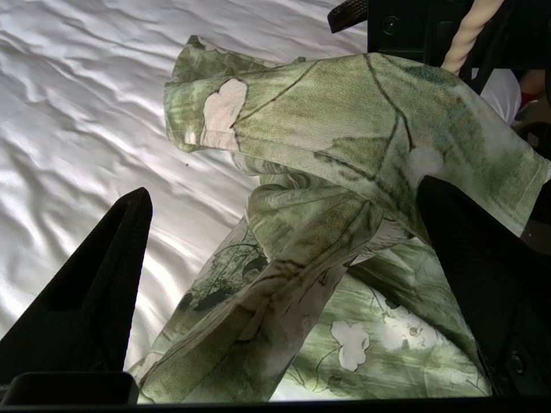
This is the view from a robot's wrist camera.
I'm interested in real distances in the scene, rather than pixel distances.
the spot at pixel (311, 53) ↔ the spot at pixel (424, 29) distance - 14 inches
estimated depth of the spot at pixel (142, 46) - 19 inches
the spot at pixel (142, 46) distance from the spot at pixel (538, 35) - 17 inches
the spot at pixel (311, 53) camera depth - 22 inches
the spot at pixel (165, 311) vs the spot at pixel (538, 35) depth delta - 5 inches
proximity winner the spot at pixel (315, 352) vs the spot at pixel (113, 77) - the spot at pixel (315, 352)
